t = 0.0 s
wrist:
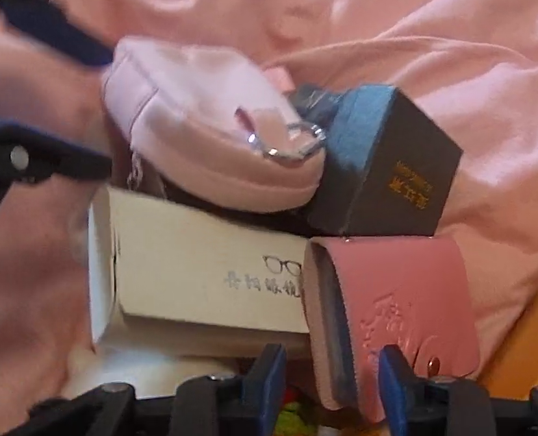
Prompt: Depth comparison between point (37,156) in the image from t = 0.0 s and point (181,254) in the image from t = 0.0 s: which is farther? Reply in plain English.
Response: Probably point (181,254) in the image from t = 0.0 s.

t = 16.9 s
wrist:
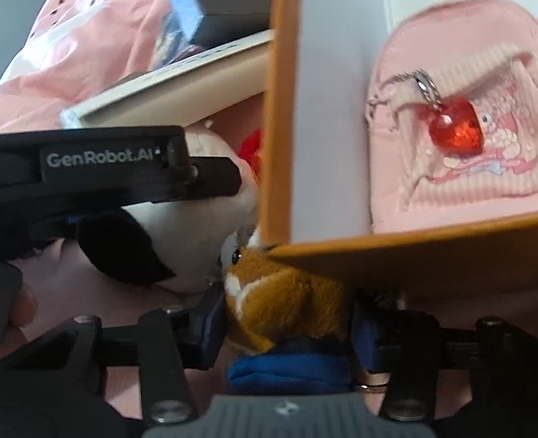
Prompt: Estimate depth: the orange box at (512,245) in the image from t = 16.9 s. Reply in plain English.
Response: It's about 7.8cm away.

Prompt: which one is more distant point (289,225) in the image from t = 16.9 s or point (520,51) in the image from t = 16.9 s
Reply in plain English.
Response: Point (520,51) in the image from t = 16.9 s.

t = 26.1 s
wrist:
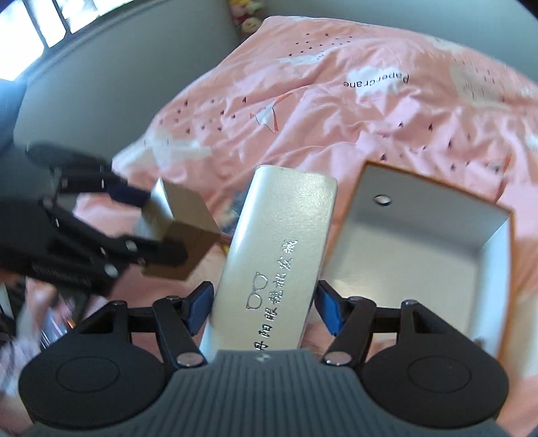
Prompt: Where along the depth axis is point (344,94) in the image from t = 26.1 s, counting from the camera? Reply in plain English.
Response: Its depth is about 50.6cm.

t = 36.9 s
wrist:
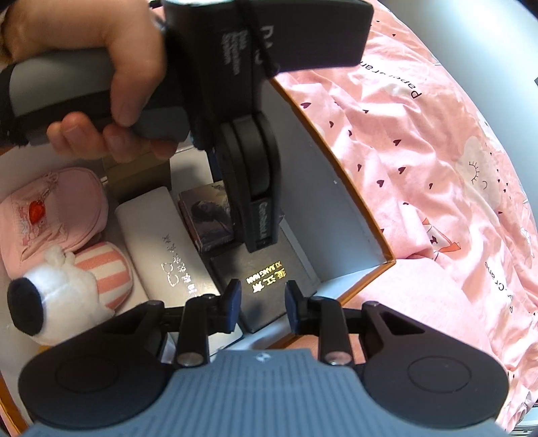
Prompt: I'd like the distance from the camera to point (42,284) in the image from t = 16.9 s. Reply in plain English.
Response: 18.0cm from the camera.

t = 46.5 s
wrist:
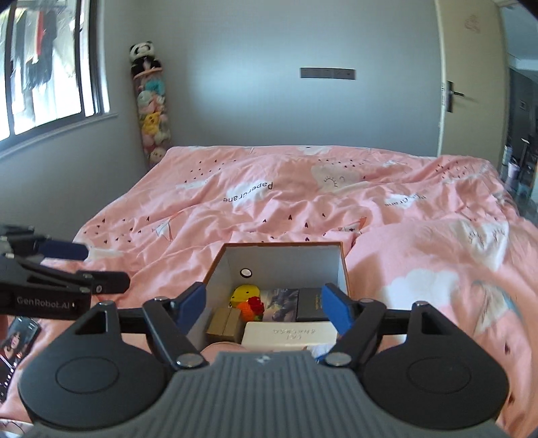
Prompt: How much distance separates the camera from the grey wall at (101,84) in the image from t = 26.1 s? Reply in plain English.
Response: Roughly 102.5cm.

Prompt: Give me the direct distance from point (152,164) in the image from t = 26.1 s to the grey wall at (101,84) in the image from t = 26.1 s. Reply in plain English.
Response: It comes to 115.4cm.

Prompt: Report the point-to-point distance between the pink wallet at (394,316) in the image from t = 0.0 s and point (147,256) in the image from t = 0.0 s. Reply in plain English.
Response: 9.8cm or so.

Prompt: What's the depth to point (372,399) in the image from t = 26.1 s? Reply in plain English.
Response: It's about 4.1cm away.

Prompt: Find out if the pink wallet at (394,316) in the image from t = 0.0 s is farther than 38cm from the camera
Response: no

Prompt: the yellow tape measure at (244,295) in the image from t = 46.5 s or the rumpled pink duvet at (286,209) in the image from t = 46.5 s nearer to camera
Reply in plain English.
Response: the yellow tape measure

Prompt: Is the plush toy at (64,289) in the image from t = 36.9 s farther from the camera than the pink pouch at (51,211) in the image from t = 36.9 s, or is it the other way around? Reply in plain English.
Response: The pink pouch is further away.

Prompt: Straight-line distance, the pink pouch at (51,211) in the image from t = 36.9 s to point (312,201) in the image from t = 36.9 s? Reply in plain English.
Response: Approximately 23.1cm.

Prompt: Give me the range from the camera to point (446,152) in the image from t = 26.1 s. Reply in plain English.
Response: It's roughly 37.3cm from the lens.

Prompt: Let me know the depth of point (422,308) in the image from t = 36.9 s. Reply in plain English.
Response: 19.4cm from the camera.

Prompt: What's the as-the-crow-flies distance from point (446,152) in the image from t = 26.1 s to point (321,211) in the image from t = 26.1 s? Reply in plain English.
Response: About 41.5cm, straight-line.

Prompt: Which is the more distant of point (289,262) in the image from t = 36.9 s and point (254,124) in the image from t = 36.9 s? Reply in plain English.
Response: I'd go with point (289,262) in the image from t = 36.9 s.

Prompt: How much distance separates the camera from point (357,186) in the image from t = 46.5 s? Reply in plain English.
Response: Roughly 85.1cm from the viewpoint.

